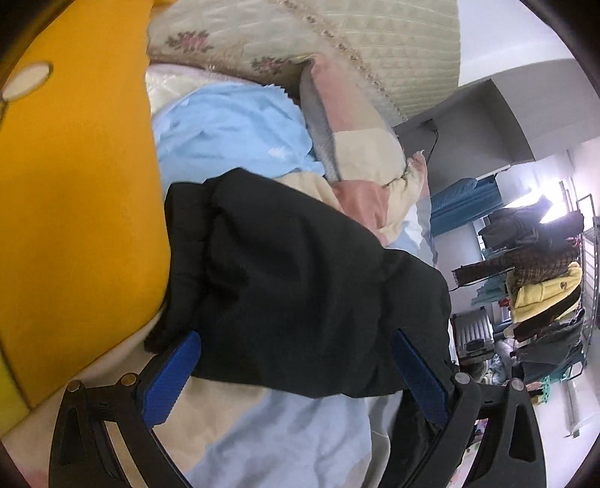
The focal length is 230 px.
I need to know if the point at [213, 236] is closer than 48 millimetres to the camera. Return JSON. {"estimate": false}
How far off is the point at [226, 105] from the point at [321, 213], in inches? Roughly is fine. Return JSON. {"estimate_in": 7}
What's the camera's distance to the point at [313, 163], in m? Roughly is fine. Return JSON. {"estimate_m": 0.33}
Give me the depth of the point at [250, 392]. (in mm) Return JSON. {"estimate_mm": 142}
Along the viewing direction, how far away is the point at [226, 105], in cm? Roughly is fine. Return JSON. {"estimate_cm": 21}
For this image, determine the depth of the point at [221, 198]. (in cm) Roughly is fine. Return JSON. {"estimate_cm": 12}
